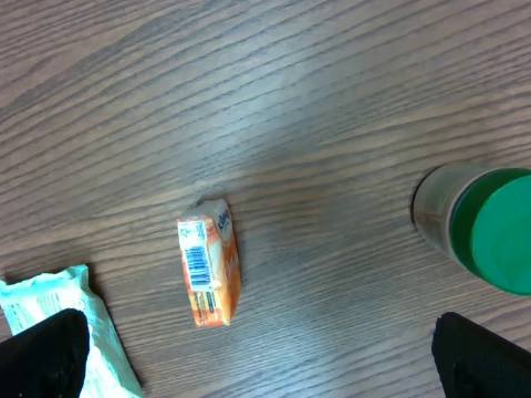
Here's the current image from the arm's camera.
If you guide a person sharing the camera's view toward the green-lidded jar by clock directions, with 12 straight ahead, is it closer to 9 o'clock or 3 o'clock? 3 o'clock.
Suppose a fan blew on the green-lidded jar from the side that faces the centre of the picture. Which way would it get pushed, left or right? Right.
